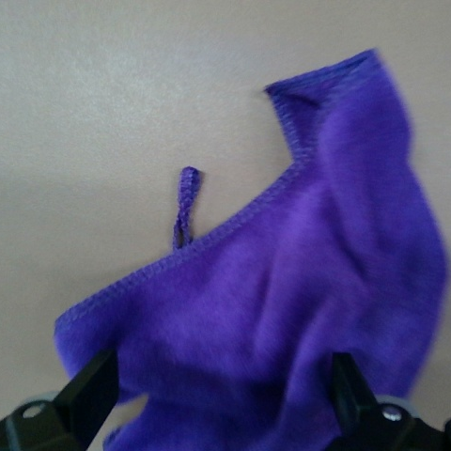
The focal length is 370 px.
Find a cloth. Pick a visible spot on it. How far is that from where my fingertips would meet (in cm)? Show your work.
Where the fingertips would meet: at (228, 359), depth: about 16.4 cm
Cloth: at (227, 328), depth: about 15.1 cm
Forward = object depth - fingertip depth = 15.1 - 16.4 = -1.3 cm
Right of the fingertips: about 0.1 cm
Down from the fingertips: about -1.8 cm
Straight-line distance = sqrt(forward^2 + right^2 + down^2) = sqrt((-1.3)^2 + 0.1^2 + (-1.8)^2) = 2.2 cm
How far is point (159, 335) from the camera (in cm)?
15.3
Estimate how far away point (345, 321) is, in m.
0.146
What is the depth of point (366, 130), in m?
0.149
